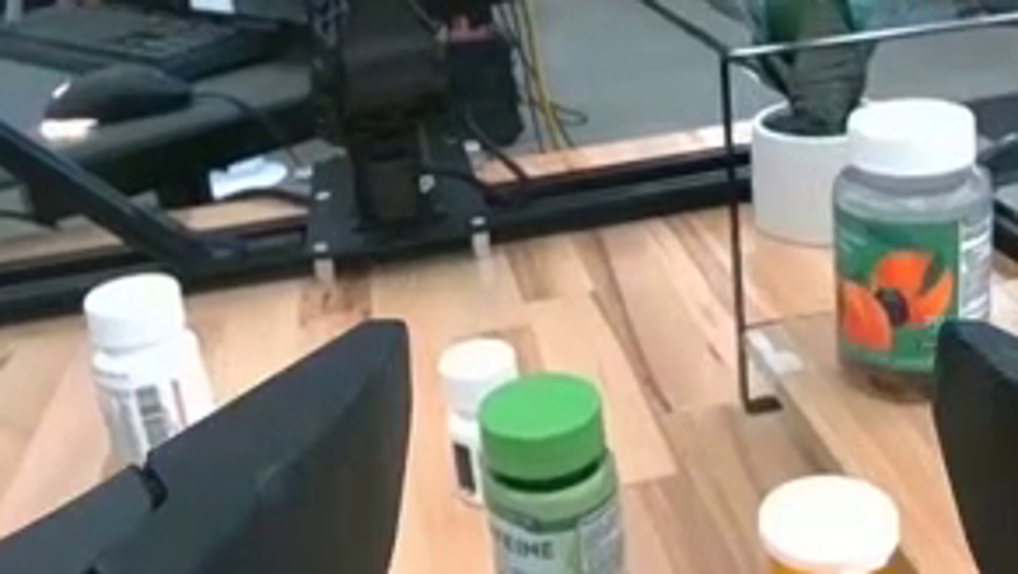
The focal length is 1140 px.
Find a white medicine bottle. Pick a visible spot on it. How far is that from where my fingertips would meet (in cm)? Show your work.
Where the fingertips would meet: at (691, 361), depth ≈ 10.9 cm
White medicine bottle: at (148, 369), depth ≈ 52.7 cm
Forward = object depth − fingertip depth = 52.7 − 10.9 = 41.8 cm
Right of the fingertips ≈ -21.2 cm
Down from the fingertips ≈ 7.5 cm
Distance = √(forward² + right² + down²) = √(41.8² + (-21.2)² + 7.5²) = 47.5 cm
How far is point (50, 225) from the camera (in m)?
0.867
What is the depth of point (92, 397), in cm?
64.0
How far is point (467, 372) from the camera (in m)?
0.489
